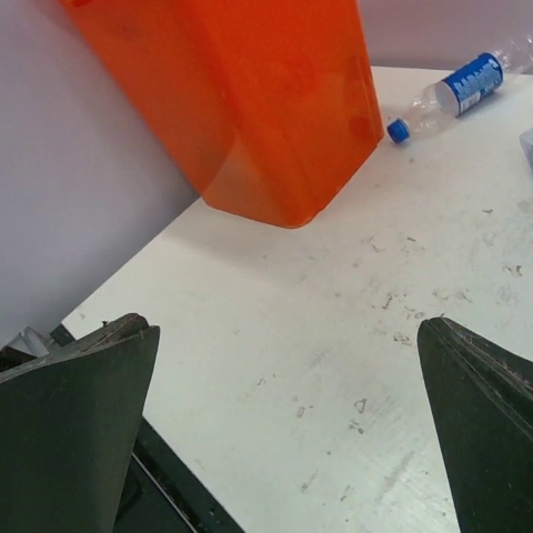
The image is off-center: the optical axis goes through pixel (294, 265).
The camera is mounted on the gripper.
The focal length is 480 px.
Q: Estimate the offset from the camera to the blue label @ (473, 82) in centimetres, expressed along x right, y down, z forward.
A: 24.5, -25.2, 65.9
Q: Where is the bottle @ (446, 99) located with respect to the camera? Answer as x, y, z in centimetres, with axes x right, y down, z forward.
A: 21.2, -23.3, 67.1
